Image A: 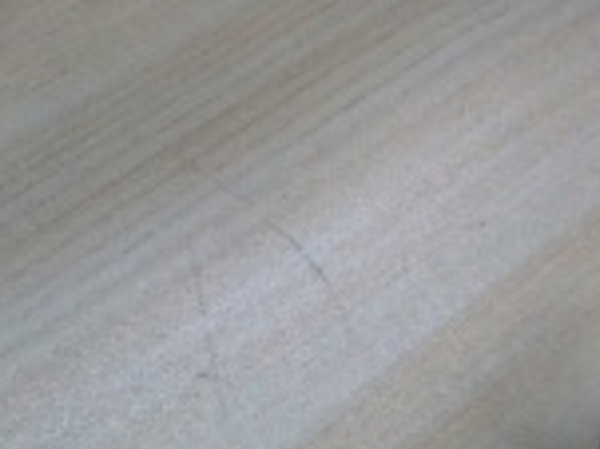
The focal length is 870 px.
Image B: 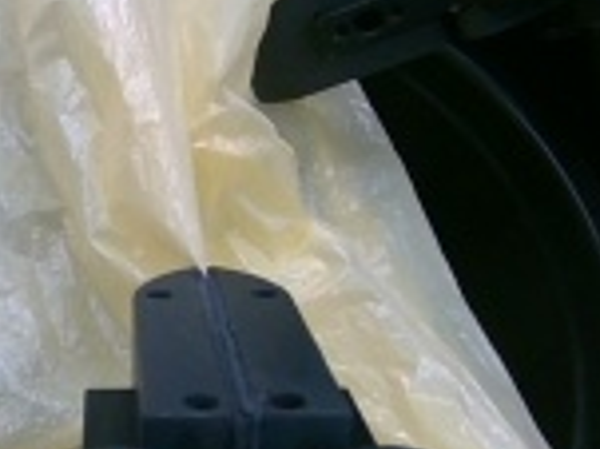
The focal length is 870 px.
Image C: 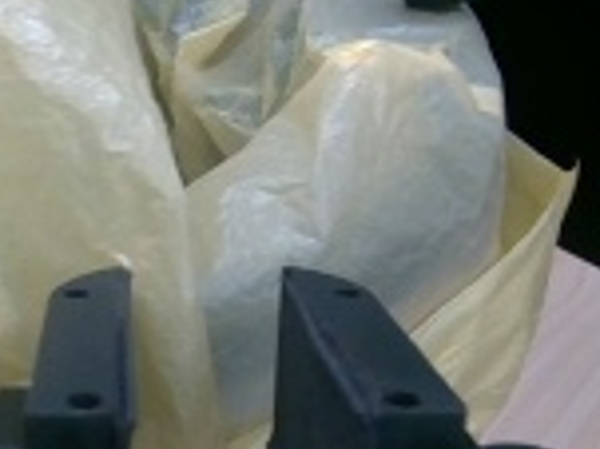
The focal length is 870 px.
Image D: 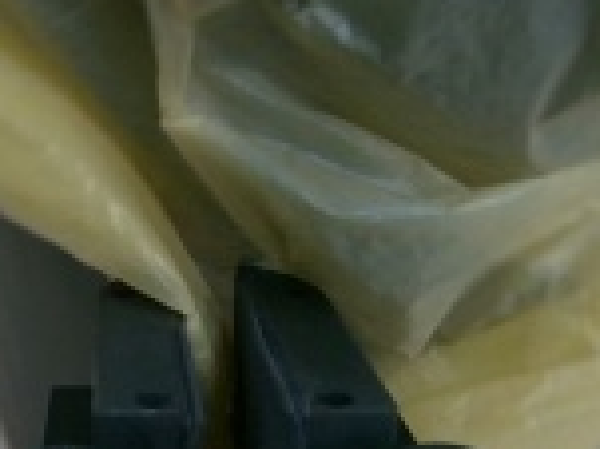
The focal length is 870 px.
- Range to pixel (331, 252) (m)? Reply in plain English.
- About 0.101 m.
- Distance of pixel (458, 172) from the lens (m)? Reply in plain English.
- It's roughly 0.109 m from the lens.
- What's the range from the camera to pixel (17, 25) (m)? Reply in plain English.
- 0.093 m or so.
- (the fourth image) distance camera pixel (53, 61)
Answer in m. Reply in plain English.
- Approximately 0.094 m.
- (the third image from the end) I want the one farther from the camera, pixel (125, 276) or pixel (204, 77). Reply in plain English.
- I think pixel (204, 77).
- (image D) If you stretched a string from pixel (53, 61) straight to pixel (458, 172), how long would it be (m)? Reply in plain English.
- About 0.050 m apart.
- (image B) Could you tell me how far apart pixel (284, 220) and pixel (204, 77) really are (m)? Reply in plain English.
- roughly 0.032 m
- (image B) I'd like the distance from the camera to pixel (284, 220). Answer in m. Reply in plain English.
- Close to 0.160 m.
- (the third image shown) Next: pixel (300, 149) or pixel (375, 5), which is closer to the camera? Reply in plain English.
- I'd say pixel (300, 149).
